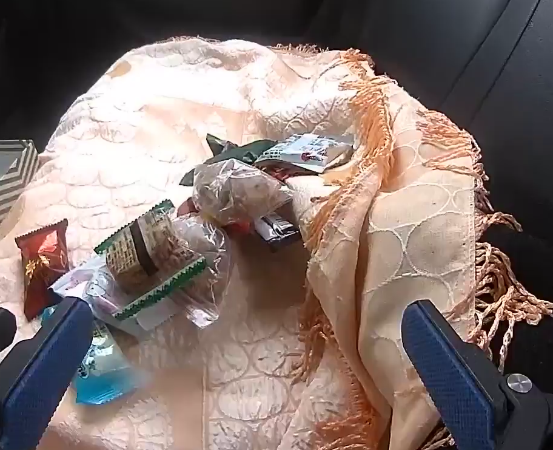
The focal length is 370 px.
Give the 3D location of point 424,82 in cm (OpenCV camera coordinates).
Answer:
(16.8, -15.6, 37.5)

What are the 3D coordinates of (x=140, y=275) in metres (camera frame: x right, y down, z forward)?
(-0.079, 0.030, 0.209)

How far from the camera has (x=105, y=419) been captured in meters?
0.188

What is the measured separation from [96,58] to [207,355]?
76.2 cm

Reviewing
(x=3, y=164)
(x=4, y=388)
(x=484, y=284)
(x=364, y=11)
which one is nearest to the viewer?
(x=4, y=388)

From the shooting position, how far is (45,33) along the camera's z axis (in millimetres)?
648

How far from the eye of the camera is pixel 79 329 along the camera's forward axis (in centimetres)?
9.7

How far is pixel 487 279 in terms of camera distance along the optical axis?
13.4 centimetres

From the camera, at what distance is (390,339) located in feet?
0.531

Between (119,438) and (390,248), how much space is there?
18.6 centimetres

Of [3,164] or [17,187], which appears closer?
[17,187]

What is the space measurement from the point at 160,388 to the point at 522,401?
20.6 centimetres

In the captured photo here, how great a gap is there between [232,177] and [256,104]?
0.236 m

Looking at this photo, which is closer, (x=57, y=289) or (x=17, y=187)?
(x=57, y=289)

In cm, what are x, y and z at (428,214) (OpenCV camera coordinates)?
(7.3, -0.4, 17.0)

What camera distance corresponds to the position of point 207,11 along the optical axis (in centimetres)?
66.4

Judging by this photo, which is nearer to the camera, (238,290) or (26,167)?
(238,290)

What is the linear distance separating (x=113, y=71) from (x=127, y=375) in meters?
0.534

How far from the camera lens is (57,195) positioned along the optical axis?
0.317 metres

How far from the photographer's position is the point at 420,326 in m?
0.103

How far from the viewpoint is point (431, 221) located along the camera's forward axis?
16.6 cm

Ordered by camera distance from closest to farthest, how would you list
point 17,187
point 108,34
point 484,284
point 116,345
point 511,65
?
point 484,284 → point 116,345 → point 511,65 → point 17,187 → point 108,34
